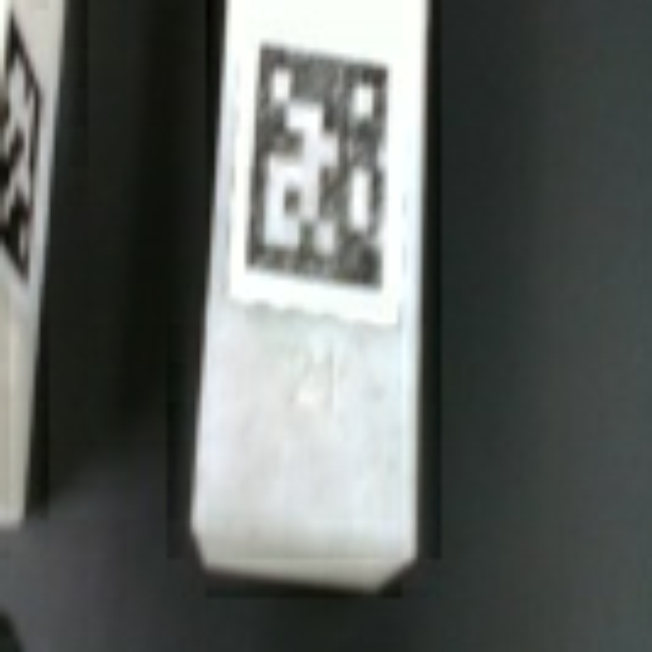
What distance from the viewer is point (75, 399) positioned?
0.134 m

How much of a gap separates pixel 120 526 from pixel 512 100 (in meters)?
0.086

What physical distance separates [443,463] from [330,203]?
0.042 meters

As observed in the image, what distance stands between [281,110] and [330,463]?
30mm

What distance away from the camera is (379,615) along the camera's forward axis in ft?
0.442

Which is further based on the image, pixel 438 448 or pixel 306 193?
pixel 438 448

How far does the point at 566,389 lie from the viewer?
0.473 ft

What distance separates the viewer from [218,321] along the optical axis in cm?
10.8

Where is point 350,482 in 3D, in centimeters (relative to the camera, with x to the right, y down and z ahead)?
(0.3, 1.2, 10.6)

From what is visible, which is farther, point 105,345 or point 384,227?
point 105,345

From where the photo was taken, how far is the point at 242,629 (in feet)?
0.433

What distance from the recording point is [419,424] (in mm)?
140

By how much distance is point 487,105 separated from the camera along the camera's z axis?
0.150 m

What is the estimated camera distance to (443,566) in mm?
137

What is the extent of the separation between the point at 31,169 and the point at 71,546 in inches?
1.44

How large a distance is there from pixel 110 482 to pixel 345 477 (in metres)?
0.048

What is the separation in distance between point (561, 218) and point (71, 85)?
0.306ft

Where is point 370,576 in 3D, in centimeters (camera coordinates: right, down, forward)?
(0.7, 2.1, 11.9)

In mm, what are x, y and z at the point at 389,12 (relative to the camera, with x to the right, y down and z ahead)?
(10, -27, 117)

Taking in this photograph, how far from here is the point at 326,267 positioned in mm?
110

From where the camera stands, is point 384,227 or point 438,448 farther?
point 438,448
